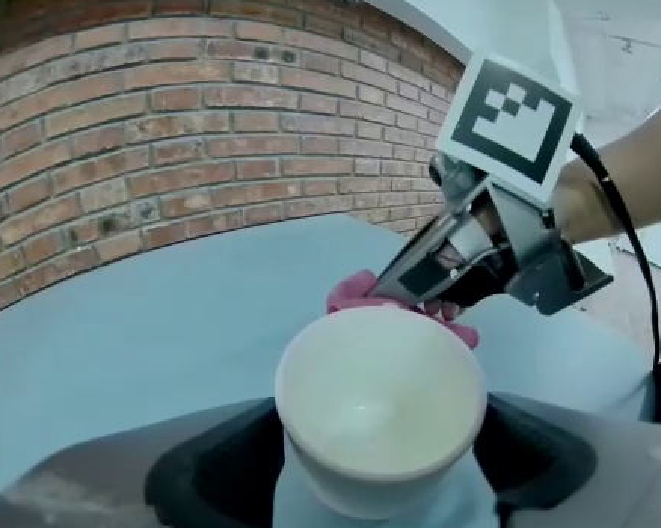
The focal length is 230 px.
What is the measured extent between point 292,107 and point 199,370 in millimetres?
578

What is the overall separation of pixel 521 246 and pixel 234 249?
1.509 ft

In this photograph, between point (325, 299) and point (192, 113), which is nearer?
point (325, 299)

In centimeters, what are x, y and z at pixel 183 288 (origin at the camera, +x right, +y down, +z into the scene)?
(-22.3, 3.4, 32.2)

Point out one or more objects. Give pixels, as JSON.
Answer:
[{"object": "mug", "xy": [373, 409]}]

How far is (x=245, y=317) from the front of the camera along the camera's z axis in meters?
0.263

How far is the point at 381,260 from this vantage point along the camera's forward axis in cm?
39.8

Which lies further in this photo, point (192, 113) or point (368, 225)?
point (368, 225)

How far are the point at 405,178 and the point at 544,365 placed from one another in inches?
30.14

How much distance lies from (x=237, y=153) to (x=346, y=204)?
0.341 meters

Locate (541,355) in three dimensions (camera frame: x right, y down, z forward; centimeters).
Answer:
(22.6, 9.7, 17.1)

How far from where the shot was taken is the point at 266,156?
532 millimetres

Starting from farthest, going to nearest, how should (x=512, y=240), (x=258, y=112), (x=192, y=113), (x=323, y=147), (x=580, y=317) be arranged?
1. (x=323, y=147)
2. (x=258, y=112)
3. (x=192, y=113)
4. (x=580, y=317)
5. (x=512, y=240)

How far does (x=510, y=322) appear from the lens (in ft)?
0.740

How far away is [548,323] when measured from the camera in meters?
0.213

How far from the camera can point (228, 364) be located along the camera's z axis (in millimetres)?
199

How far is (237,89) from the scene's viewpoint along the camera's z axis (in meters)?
0.438

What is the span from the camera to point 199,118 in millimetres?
426
